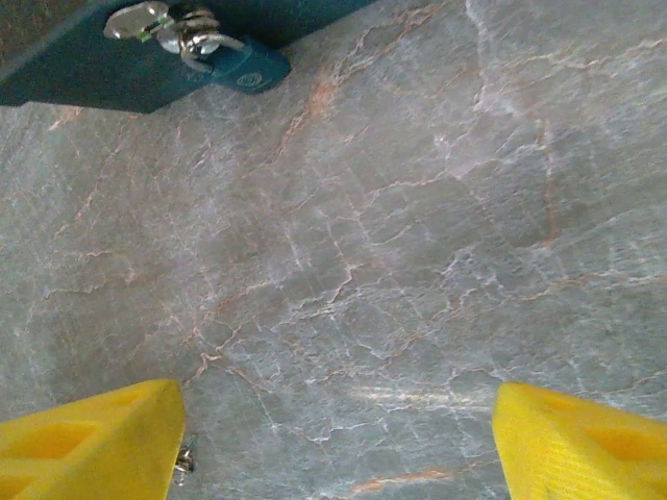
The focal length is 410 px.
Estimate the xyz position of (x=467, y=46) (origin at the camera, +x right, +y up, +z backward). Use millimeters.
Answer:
(44, 69, -138)

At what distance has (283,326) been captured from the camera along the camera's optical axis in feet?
0.65

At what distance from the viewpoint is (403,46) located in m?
0.15

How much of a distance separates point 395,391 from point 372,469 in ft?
0.15

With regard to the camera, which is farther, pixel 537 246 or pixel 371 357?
pixel 371 357

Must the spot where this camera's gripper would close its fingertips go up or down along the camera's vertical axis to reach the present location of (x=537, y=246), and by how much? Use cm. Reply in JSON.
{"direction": "up", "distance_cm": 3.5}

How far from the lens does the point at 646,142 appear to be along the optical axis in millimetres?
122

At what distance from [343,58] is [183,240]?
0.12 meters

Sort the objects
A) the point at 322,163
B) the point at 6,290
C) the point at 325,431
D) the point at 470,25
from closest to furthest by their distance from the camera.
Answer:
the point at 470,25 → the point at 322,163 → the point at 325,431 → the point at 6,290

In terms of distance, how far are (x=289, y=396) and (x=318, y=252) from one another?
7.8cm

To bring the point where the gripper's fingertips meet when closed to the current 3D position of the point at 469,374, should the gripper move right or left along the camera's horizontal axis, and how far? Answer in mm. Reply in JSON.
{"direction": "right", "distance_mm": 52}

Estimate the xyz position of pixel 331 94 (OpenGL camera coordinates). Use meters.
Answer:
(-0.002, 0.061, -0.163)

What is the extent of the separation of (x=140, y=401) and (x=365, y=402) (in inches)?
4.94

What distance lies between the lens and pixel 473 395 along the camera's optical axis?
0.531 ft

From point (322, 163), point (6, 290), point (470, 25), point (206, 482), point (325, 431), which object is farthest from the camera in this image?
point (6, 290)

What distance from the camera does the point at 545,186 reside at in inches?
5.38

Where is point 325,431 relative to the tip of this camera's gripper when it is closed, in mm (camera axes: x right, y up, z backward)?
(-6, -55, -105)

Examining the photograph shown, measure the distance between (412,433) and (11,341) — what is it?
32.0 cm

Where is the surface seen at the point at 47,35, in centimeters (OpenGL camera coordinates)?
(-8.5, 6.2, -11.9)

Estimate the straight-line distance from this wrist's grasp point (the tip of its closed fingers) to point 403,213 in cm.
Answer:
8.6

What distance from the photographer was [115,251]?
0.24 meters

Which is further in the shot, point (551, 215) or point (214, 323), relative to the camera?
point (214, 323)

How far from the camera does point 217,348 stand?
21.9 centimetres

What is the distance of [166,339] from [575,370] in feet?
0.68

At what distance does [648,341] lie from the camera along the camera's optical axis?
0.434 feet

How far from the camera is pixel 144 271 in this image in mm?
233

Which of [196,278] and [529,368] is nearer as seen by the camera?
[529,368]
